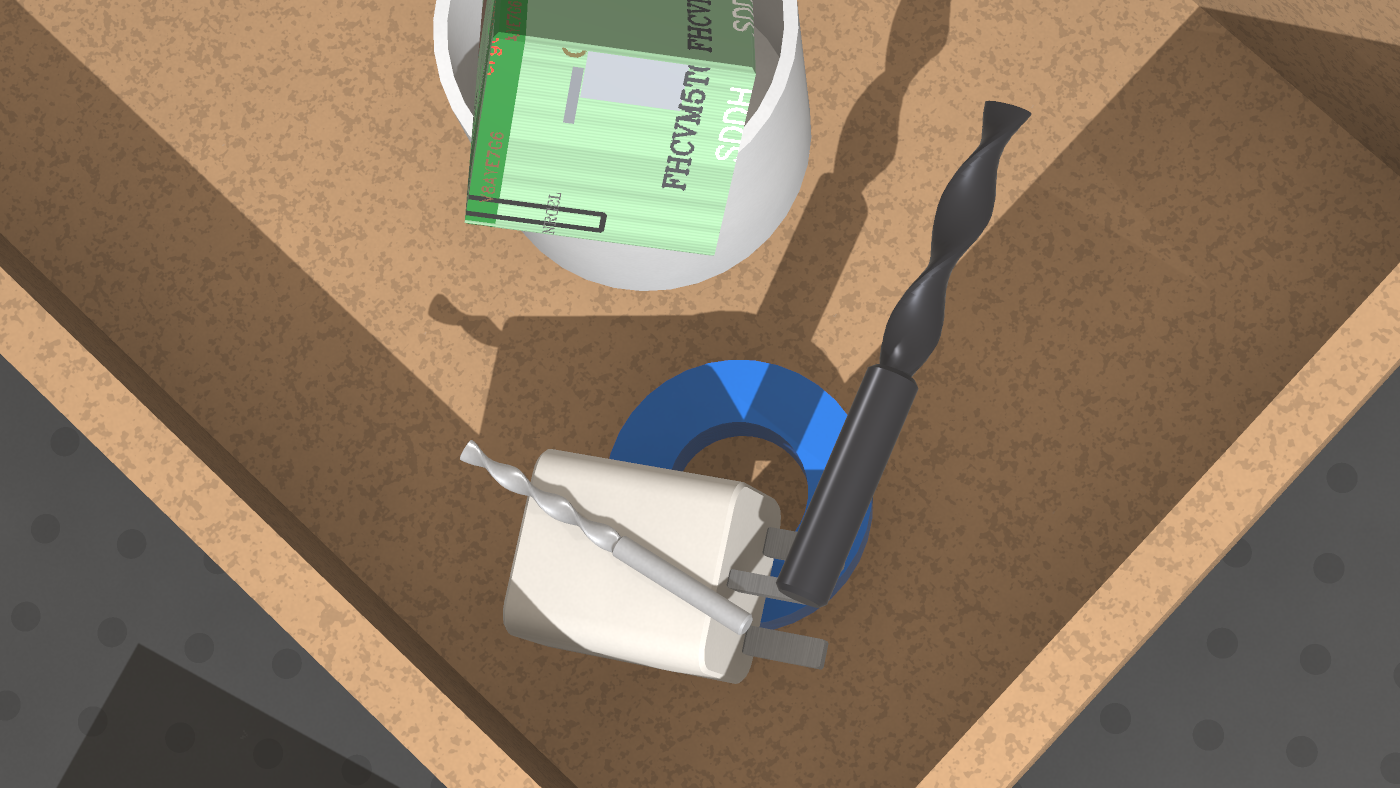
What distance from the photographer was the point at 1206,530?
1.796 feet

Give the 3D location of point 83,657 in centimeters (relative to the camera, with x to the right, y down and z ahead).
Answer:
(-14.6, 6.2, 68.0)

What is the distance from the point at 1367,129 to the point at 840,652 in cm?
17.2

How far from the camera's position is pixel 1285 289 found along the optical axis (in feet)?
2.21

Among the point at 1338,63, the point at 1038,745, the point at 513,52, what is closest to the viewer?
the point at 513,52

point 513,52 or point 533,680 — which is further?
point 533,680

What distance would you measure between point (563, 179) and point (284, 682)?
0.710ft

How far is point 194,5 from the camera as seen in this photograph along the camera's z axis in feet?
2.31

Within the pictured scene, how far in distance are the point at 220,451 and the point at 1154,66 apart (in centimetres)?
23.7

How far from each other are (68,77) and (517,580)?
0.18 metres

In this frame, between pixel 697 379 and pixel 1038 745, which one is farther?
pixel 697 379

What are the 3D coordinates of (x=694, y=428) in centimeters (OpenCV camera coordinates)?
(-0.1, 0.8, 65.8)

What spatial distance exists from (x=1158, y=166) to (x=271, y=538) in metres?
0.24

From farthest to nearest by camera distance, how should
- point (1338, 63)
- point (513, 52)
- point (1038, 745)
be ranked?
point (1338, 63)
point (1038, 745)
point (513, 52)

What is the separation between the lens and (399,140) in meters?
0.69

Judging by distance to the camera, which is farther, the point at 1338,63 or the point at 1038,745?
the point at 1338,63

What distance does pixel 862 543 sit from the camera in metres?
0.66

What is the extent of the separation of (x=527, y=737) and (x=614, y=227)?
0.634 feet

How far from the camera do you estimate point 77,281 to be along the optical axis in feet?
2.28

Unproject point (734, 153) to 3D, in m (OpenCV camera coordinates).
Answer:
(0.006, -0.042, 0.498)

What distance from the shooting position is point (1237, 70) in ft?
2.24

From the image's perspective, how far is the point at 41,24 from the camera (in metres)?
0.71

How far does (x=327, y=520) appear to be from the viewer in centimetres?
67.9
